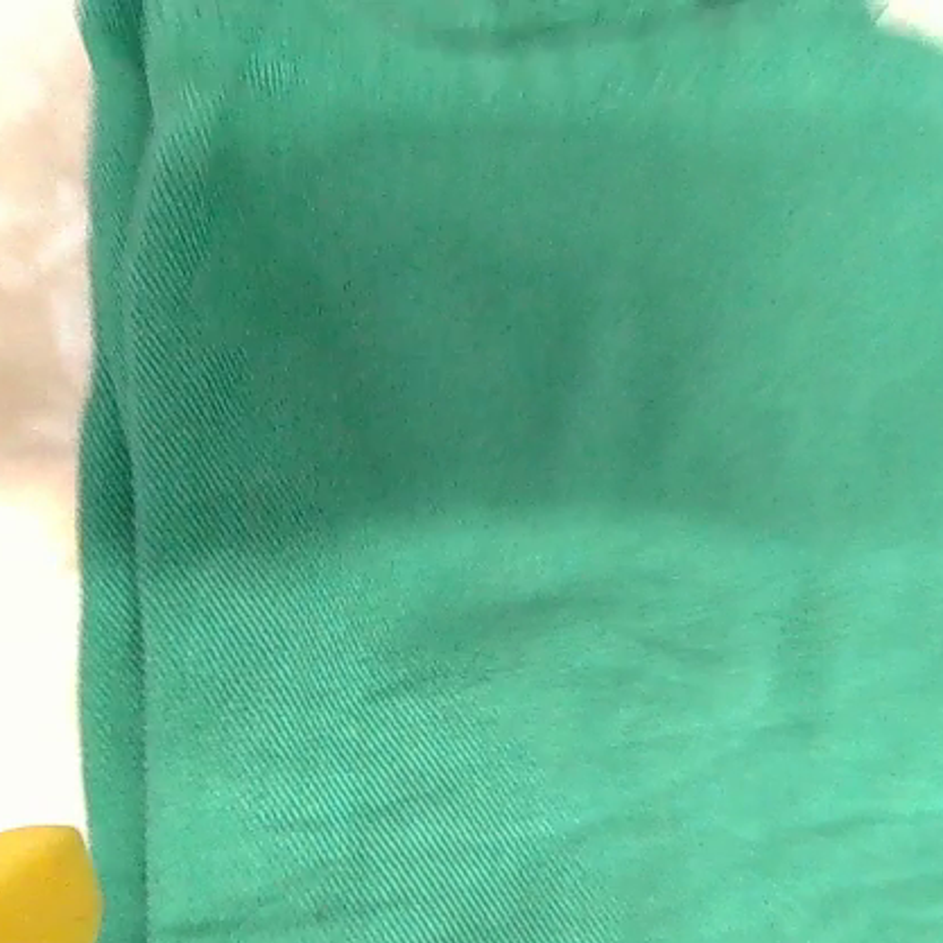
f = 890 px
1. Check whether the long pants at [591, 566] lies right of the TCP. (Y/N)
Y
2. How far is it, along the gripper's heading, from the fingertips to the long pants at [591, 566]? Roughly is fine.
12 cm.
